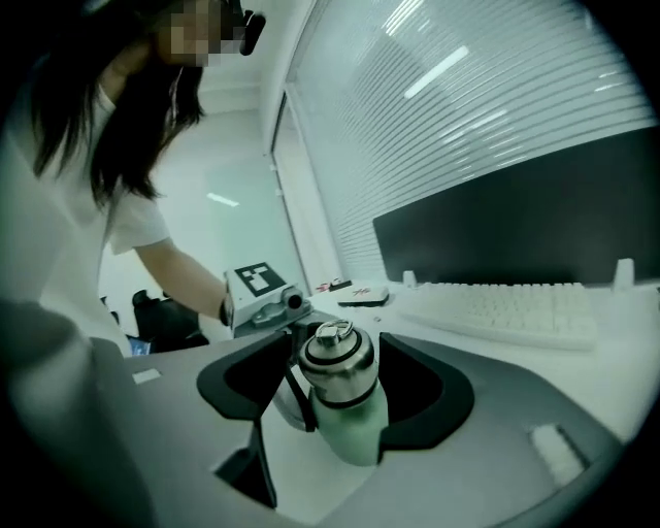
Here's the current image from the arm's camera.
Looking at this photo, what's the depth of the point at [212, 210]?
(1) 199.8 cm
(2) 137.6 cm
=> 2
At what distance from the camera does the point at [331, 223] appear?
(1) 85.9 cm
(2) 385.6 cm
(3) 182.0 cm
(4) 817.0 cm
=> 1
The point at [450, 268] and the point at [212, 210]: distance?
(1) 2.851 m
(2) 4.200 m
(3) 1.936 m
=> 3
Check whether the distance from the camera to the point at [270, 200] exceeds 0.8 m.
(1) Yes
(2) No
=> 1
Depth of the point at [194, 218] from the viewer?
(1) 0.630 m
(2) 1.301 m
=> 2
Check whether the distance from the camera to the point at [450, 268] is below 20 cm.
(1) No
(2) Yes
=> 1
